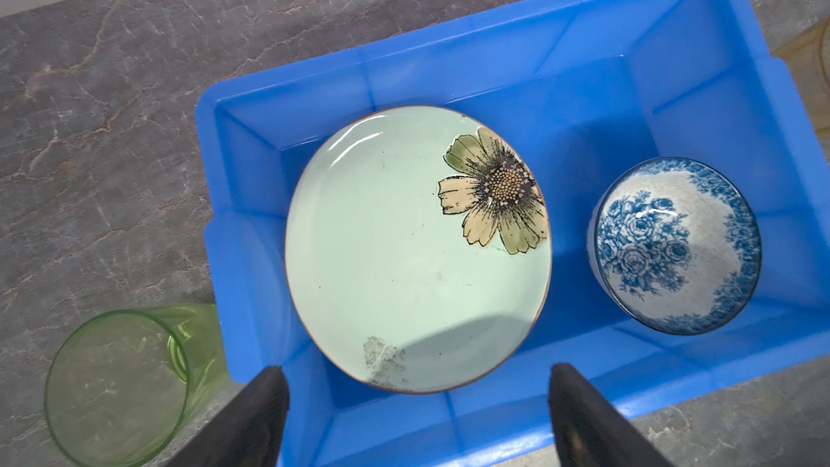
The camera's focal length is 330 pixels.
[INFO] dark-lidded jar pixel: not in the image
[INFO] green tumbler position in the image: [111, 387]
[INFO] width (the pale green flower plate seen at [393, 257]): 20 centimetres
